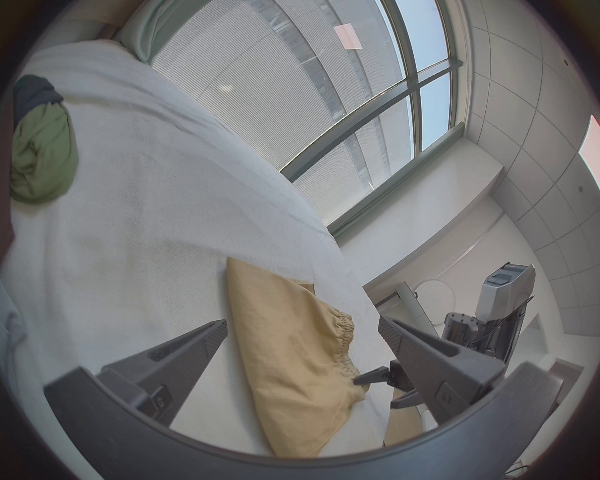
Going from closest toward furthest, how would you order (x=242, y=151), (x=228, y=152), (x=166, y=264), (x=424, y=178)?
(x=166, y=264) → (x=228, y=152) → (x=242, y=151) → (x=424, y=178)

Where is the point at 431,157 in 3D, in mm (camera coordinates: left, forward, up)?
(-1762, 1642, 1120)

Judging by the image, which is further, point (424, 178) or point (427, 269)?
point (427, 269)

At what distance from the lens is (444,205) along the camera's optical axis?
1553 mm

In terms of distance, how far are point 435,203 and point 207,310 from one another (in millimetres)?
2362

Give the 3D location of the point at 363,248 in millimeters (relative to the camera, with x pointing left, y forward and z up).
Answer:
(-805, 1979, -98)

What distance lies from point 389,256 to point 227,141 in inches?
76.96

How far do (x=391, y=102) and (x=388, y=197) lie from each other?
45.24 inches

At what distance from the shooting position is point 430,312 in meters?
1.886

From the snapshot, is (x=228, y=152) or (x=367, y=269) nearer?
(x=228, y=152)

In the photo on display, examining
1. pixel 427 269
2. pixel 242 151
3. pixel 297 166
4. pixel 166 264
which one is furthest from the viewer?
pixel 427 269

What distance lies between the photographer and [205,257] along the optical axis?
0.643ft

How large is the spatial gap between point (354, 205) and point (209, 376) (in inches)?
82.65

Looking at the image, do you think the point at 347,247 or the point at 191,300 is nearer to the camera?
the point at 191,300

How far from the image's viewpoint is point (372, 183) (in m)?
1.906

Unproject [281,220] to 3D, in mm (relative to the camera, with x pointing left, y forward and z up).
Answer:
(63, 533, 68)

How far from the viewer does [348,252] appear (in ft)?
6.727

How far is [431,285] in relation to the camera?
1970mm

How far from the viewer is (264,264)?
0.300 meters

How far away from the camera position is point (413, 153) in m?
1.771

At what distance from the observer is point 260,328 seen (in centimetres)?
15.6

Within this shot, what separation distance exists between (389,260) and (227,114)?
6.988 ft

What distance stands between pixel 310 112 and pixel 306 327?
4.668 ft
